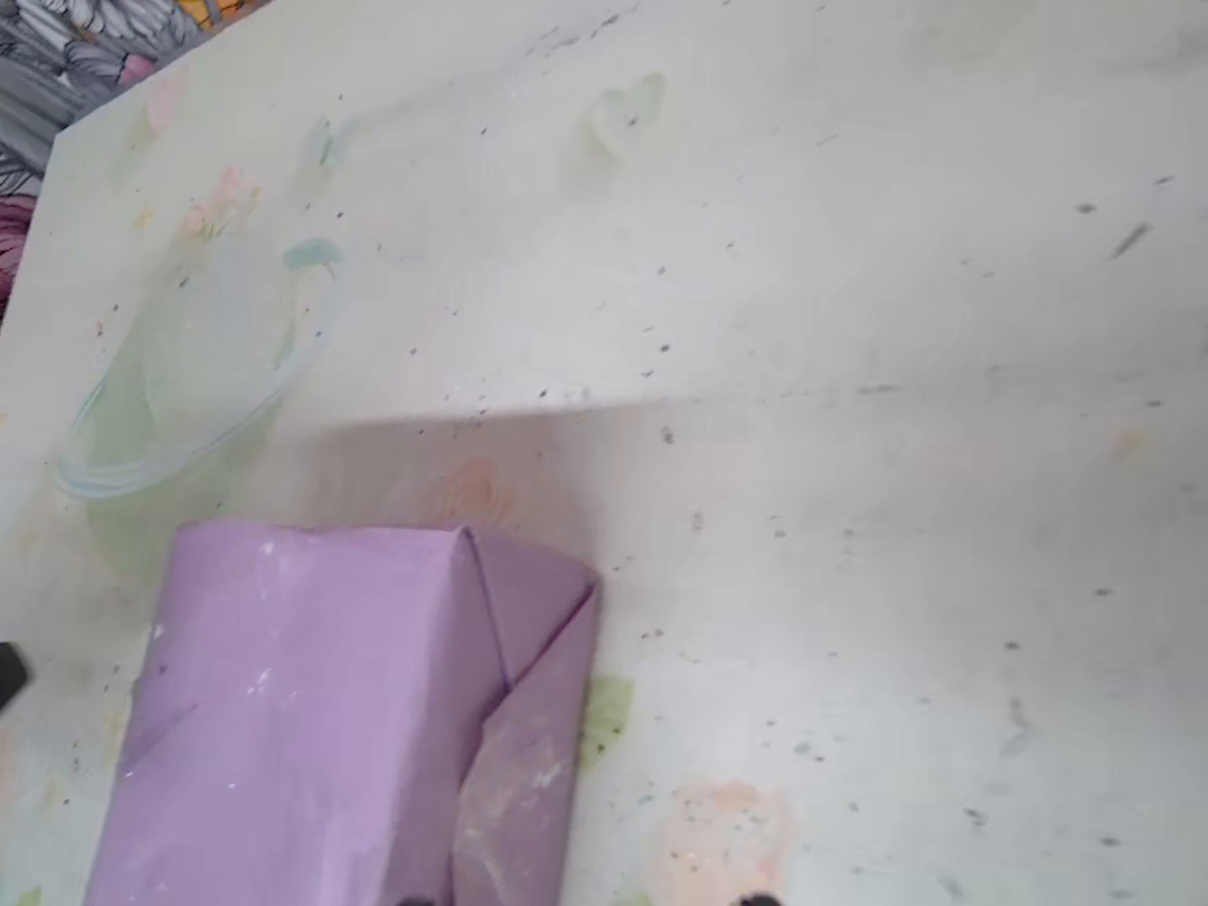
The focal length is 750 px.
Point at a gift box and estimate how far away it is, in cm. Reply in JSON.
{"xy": [348, 753], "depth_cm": 19.3}
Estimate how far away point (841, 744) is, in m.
0.20
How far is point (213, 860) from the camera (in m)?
0.21
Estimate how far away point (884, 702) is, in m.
0.20
